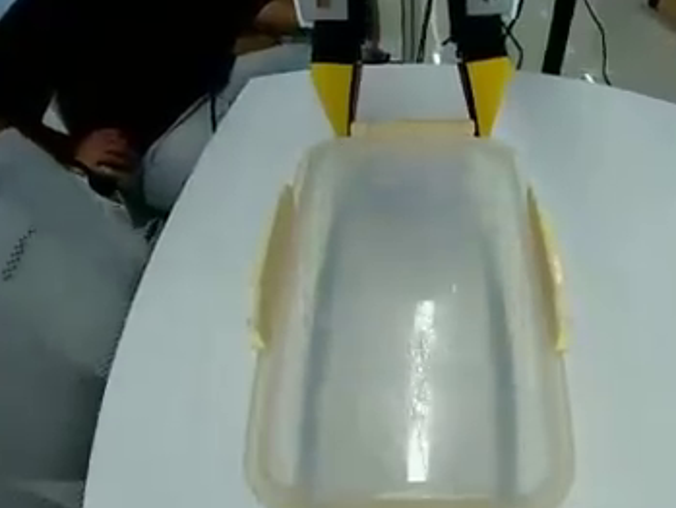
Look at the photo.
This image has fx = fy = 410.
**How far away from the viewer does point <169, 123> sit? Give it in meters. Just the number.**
0.746

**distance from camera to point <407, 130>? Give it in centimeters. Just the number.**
21.2

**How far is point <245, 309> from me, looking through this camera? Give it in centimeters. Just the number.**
25.4

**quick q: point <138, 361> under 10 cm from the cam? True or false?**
False.

